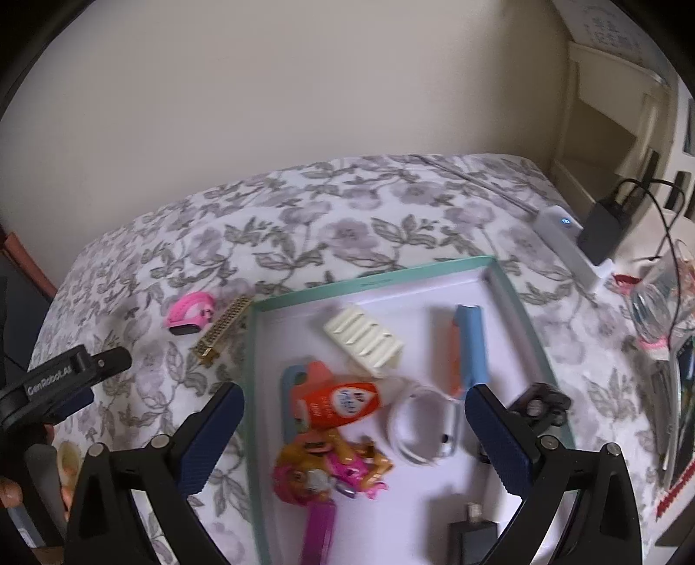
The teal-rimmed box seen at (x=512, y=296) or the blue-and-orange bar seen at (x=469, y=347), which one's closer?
blue-and-orange bar

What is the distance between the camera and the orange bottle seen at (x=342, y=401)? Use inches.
6.4

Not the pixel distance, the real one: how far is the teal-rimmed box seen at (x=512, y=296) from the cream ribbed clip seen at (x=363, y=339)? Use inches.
5.4

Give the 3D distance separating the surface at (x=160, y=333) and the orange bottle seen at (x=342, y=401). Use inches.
10.0

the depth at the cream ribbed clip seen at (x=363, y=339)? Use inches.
6.8

